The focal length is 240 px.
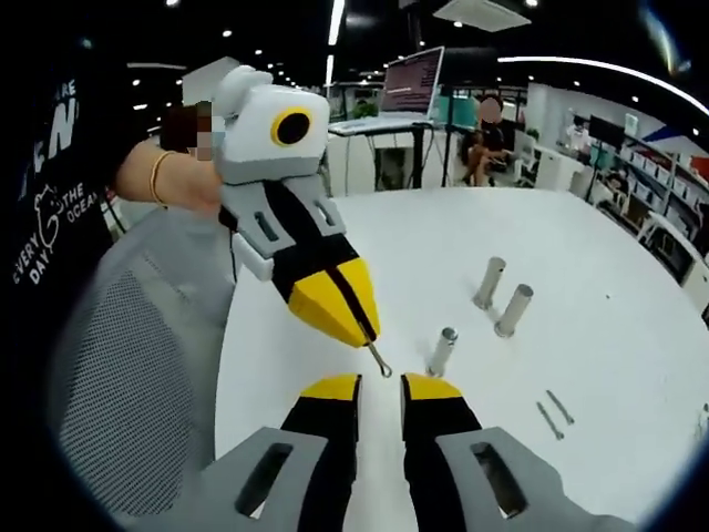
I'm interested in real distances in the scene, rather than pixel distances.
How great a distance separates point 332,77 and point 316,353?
5721mm

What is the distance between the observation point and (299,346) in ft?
0.762

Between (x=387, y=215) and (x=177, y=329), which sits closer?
(x=177, y=329)

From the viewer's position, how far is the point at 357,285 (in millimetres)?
131

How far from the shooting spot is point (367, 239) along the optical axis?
0.390m

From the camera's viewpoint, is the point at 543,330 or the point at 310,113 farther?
the point at 543,330

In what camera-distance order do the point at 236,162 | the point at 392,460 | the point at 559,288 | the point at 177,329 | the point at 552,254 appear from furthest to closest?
1. the point at 552,254
2. the point at 559,288
3. the point at 177,329
4. the point at 392,460
5. the point at 236,162

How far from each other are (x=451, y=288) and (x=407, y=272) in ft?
0.215

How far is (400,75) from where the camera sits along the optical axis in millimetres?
582

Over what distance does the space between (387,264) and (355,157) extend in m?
1.756

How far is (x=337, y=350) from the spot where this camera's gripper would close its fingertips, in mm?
111

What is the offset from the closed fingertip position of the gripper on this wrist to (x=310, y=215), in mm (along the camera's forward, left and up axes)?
(24, 43, 98)

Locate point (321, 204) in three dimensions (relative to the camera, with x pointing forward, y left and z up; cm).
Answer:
(16.0, 3.3, 4.7)

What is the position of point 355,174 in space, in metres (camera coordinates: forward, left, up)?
(1.904, 0.121, 0.826)

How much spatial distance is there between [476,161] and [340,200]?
1950 mm

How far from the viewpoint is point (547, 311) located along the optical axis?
0.812 feet

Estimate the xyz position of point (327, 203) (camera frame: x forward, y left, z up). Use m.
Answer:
(0.163, 0.030, 0.048)

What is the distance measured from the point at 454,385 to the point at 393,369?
6.1 cm

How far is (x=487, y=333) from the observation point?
0.768 ft

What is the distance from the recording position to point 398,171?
86.90 inches

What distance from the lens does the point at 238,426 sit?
6.16 inches

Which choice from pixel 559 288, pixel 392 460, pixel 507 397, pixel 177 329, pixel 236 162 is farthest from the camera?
pixel 559 288

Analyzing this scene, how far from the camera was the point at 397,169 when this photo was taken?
219.1 cm

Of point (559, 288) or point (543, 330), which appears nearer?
point (543, 330)

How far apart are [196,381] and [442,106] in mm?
2077

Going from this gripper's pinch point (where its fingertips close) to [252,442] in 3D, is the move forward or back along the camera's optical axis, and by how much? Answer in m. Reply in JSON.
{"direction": "back", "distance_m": 0.075}

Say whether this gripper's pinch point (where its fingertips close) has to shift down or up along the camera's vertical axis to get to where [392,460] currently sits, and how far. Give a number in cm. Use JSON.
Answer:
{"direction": "down", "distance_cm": 8.8}
